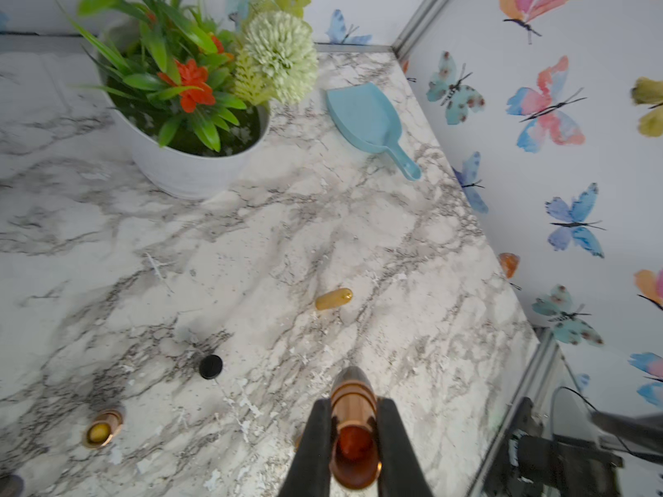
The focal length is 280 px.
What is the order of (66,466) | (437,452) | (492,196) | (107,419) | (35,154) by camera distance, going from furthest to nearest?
(492,196)
(437,452)
(35,154)
(66,466)
(107,419)

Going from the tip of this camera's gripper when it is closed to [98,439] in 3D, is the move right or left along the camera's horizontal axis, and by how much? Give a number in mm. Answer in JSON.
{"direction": "left", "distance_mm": 163}

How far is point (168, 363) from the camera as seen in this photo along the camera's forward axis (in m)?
0.275

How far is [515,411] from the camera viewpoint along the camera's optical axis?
0.501 metres

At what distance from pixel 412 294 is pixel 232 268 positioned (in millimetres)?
285

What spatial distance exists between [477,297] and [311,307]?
368mm

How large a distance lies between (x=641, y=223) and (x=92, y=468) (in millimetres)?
808

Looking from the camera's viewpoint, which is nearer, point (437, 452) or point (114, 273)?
point (114, 273)

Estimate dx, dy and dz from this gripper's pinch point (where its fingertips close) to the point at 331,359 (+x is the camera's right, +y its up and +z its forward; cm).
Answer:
(-0.5, -8.2, 26.2)

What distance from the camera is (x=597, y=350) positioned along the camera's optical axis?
585 millimetres

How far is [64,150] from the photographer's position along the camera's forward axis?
0.285 meters

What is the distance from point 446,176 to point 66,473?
0.667m

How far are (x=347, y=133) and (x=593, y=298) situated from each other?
1.992 ft

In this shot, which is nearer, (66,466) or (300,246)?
(66,466)

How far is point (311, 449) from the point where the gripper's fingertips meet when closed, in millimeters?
28

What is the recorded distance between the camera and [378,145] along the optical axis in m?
0.492

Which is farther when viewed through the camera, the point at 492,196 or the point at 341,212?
the point at 492,196

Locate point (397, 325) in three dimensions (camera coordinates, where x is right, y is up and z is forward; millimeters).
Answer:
(103, -112, 424)

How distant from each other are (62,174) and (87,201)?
0.031 metres

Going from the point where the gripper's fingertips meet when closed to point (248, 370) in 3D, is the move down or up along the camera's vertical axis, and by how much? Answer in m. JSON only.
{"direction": "down", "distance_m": 0.072}

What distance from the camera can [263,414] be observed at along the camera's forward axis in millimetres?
302

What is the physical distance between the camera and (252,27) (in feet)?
0.712

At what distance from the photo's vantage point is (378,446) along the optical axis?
0.069 metres

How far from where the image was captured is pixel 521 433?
0.480m

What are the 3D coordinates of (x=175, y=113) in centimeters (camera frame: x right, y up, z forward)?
(-12.1, 9.9, 22.7)

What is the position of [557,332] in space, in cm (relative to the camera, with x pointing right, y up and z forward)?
(54.7, -19.0, 63.7)

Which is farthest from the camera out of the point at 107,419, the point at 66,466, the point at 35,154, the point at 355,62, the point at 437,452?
the point at 355,62
